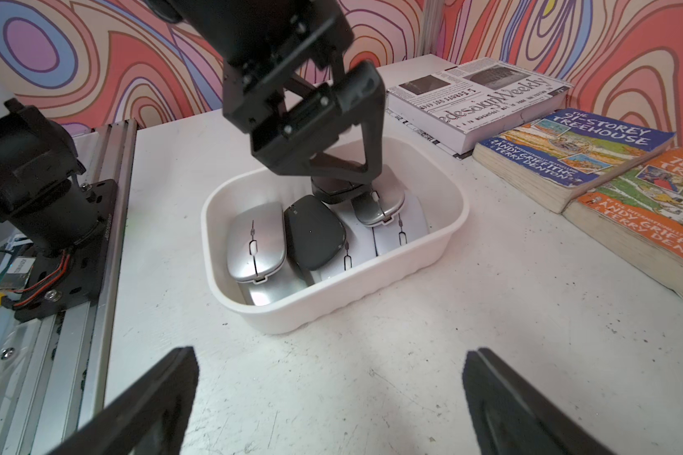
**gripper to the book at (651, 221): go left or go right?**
It's right for the book at (651, 221).

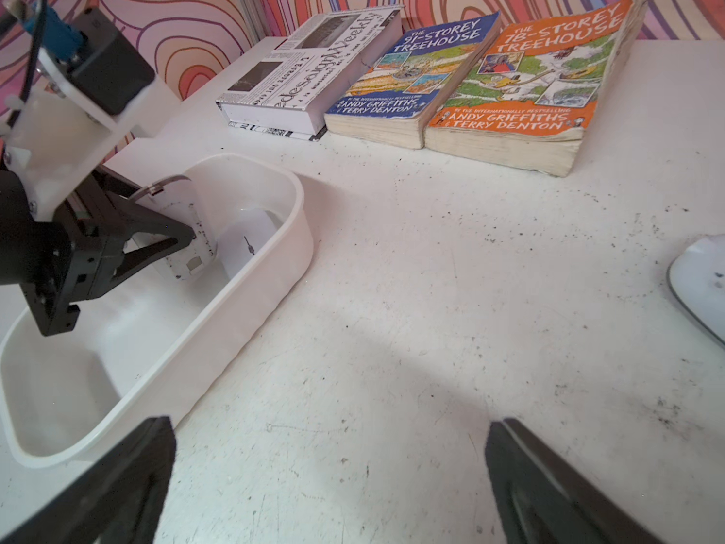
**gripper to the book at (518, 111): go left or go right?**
It's right for the book at (518, 111).

